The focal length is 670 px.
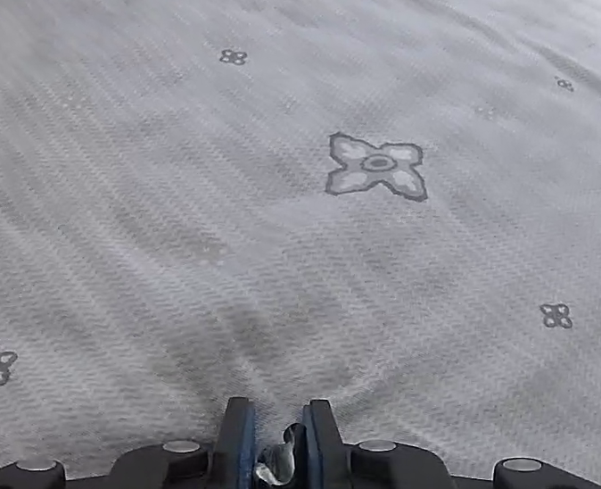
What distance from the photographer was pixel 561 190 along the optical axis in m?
0.263

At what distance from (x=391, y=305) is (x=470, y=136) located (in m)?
0.106

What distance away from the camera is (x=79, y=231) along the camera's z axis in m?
0.192

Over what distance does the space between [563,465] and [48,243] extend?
16.3cm

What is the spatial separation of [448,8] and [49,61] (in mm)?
224

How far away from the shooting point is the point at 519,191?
254mm

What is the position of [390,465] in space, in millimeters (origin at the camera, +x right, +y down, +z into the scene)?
(14, 34, 98)

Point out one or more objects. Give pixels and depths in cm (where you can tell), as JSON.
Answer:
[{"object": "grey patterned bedsheet", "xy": [283, 97], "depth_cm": 26.0}, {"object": "pants", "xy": [278, 465]}]

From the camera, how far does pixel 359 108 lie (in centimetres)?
26.6

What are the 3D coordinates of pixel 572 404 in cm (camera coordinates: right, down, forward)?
(8.4, 4.9, 18.9)

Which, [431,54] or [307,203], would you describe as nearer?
[307,203]

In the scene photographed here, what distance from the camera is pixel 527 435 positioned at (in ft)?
0.585

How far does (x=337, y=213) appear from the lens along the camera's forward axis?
0.725ft

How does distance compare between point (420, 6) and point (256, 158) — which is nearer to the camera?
point (256, 158)

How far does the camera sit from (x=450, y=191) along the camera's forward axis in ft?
0.797

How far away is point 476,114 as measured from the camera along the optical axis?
0.285 m

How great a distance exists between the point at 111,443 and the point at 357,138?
5.89 inches

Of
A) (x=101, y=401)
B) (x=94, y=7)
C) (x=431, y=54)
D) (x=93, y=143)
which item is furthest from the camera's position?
(x=431, y=54)
